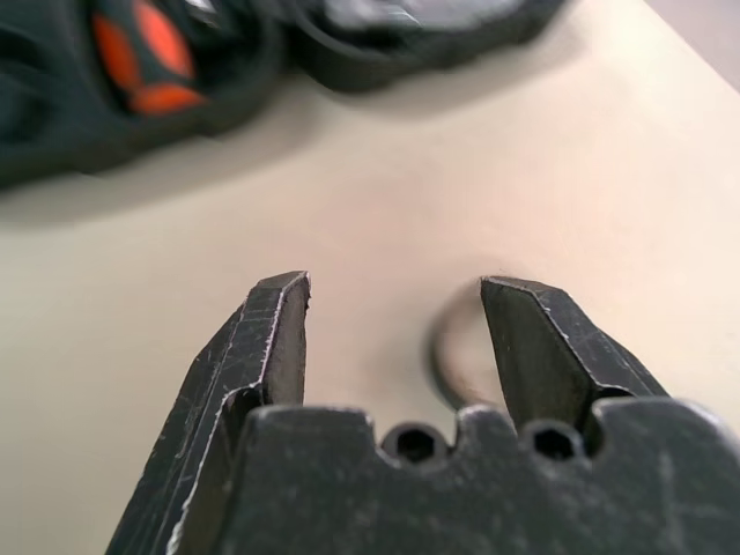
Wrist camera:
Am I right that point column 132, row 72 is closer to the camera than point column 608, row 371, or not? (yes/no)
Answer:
No.
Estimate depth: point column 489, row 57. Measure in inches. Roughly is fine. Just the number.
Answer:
9
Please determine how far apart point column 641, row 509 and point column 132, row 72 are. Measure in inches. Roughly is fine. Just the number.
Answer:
7
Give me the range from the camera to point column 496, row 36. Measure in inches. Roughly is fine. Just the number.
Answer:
8
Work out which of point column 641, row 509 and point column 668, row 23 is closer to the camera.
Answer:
point column 641, row 509
